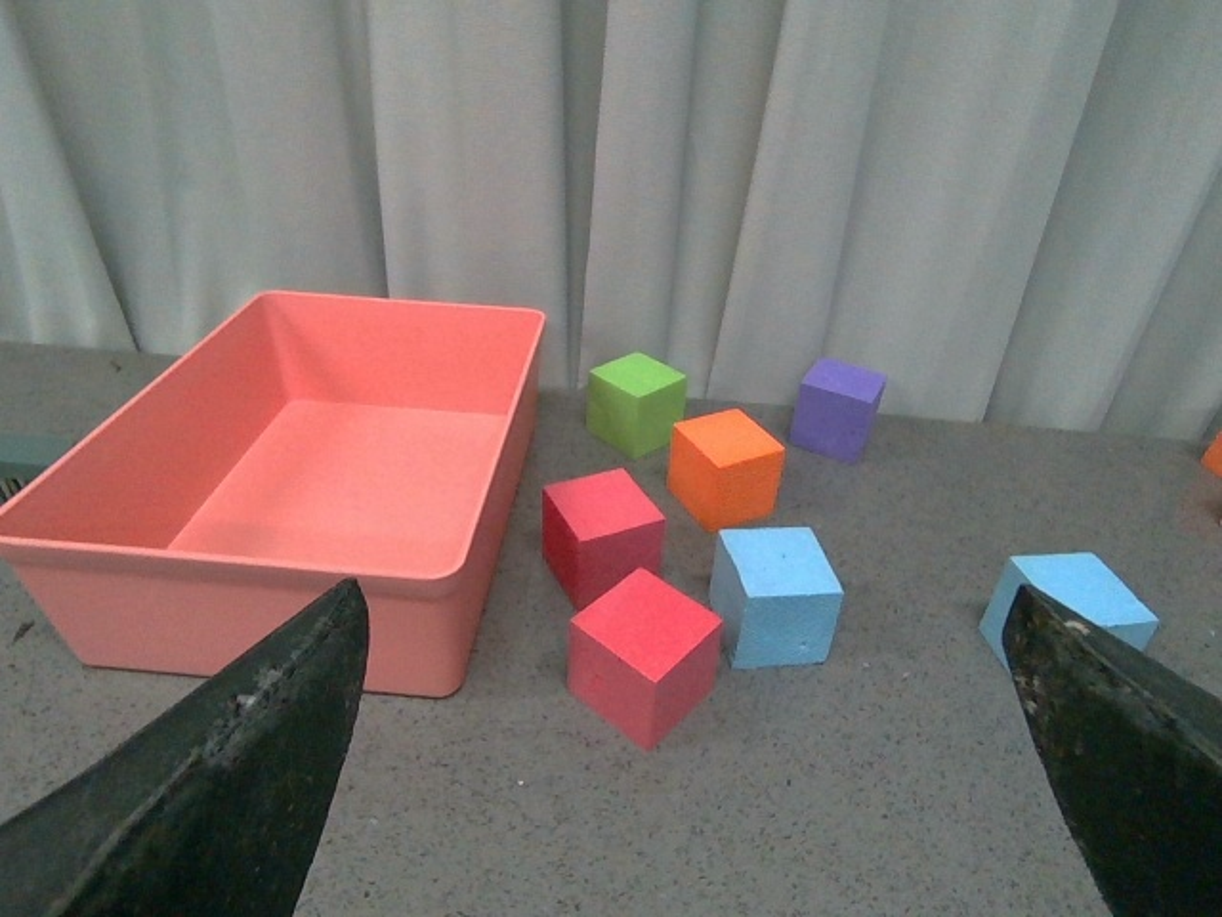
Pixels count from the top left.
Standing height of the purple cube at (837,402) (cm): 6.5
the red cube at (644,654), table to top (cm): 6.0
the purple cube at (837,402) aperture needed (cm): 6.6
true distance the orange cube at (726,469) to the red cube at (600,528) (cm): 11.5
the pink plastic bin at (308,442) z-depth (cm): 63.6
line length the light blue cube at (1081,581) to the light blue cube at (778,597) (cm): 18.7
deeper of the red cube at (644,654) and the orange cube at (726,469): orange cube
